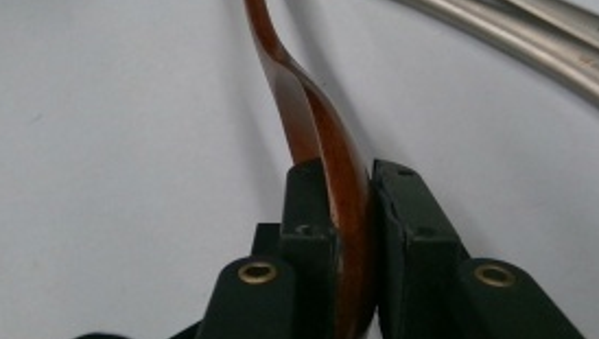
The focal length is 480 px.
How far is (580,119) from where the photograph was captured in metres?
0.14

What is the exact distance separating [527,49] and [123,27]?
149mm

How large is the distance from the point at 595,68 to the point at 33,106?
192mm

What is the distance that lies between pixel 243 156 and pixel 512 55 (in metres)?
0.09

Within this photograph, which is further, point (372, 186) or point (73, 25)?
point (73, 25)

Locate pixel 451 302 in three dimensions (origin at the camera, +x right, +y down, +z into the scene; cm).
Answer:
(2.2, 1.9, 6.9)

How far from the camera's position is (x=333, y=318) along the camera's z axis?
0.08 metres

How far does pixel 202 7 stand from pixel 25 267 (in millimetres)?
112

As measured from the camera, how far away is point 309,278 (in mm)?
75

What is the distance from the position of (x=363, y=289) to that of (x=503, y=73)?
0.323ft

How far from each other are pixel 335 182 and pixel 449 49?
0.290ft

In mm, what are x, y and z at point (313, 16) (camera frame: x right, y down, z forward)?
(5, -56, 172)

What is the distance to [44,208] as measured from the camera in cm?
15.8

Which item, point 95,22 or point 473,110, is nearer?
point 473,110

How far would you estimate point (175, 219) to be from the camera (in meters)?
0.15

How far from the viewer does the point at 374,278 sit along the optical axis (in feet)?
0.28

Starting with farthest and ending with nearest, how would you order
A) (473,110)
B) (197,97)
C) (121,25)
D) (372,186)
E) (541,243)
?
(121,25) > (197,97) > (473,110) > (541,243) > (372,186)

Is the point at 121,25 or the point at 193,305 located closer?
the point at 193,305

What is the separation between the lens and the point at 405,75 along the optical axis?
154 mm

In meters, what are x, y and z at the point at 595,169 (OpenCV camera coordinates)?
(0.081, 0.000, 0.129)

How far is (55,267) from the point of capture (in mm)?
147

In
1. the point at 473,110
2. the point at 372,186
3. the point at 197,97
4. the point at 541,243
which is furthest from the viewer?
the point at 197,97

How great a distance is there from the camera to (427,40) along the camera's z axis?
158mm
